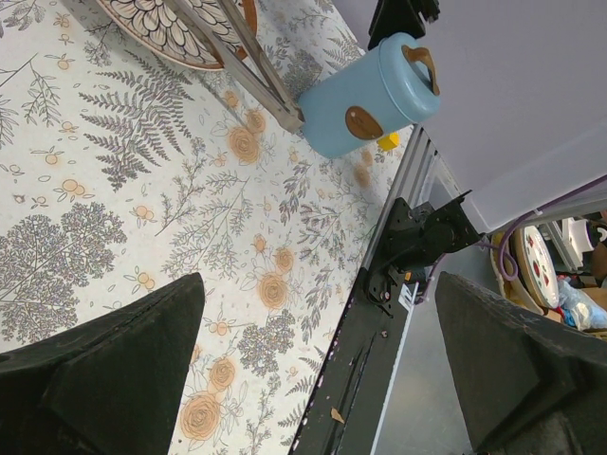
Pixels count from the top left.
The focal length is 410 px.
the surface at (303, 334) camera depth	0.48m.
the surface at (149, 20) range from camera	0.42m.
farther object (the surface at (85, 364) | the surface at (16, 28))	The surface at (16, 28).
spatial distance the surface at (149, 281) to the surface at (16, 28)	0.23m.
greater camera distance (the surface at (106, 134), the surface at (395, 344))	The surface at (395, 344).
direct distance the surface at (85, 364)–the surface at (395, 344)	0.56m.
